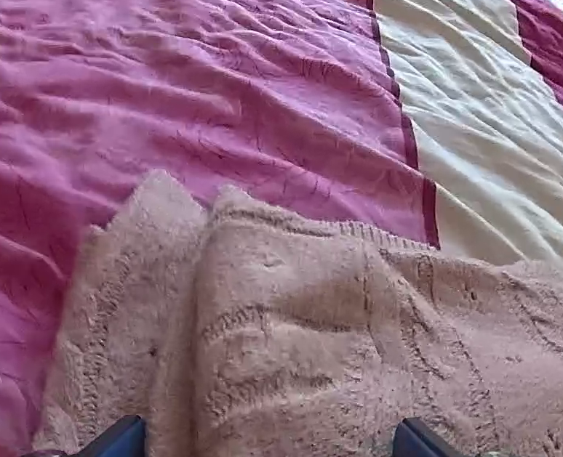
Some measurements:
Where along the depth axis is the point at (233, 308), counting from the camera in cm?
16.1 cm
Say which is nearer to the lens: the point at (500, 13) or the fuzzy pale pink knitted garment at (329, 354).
The fuzzy pale pink knitted garment at (329, 354)
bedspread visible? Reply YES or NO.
YES
